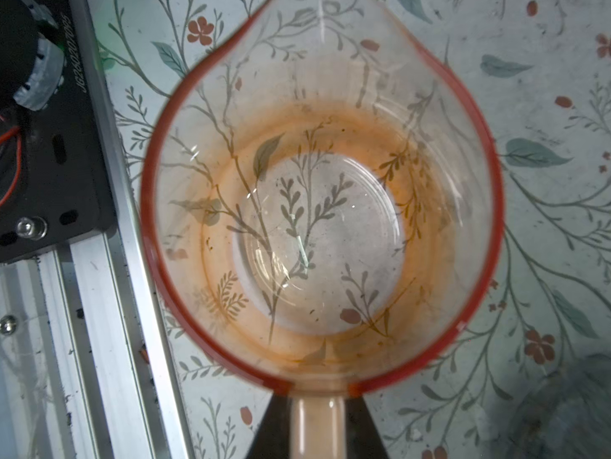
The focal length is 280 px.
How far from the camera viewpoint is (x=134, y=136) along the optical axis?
0.16 m

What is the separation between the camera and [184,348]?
0.15 meters

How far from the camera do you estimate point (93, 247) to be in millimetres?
162

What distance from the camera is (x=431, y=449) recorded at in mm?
135

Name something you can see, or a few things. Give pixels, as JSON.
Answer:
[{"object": "orange glass pitcher", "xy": [322, 199]}]

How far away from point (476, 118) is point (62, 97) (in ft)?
0.72

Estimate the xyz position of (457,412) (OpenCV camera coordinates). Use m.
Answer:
(0.074, 0.083, 0.134)

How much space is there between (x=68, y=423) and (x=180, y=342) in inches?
2.79

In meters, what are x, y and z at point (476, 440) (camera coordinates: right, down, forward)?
(0.082, 0.094, 0.133)

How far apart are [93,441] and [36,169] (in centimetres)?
13.9

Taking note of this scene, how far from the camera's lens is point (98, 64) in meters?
0.17

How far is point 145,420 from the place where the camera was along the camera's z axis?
0.501ft

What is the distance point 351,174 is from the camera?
0.479ft

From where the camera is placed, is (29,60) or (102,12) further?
(102,12)

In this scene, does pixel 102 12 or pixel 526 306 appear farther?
pixel 102 12

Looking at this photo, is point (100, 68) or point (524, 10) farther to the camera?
point (100, 68)

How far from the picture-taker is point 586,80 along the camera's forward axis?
0.448 ft
